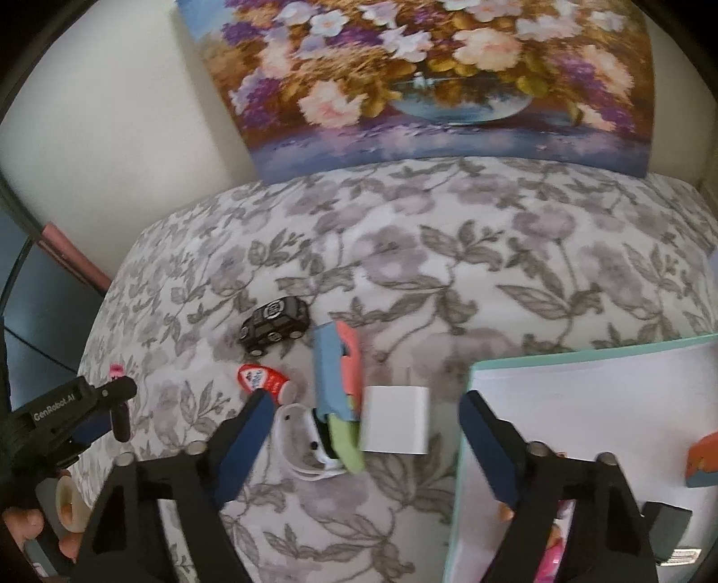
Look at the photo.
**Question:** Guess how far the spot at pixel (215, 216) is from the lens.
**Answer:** 16 inches

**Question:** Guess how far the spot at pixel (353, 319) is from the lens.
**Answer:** 9 inches

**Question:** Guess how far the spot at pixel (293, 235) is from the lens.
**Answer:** 12 inches

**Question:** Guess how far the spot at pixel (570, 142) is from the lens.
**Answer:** 9 inches

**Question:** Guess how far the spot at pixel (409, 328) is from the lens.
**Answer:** 8 inches

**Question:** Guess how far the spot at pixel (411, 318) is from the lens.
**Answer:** 8 inches

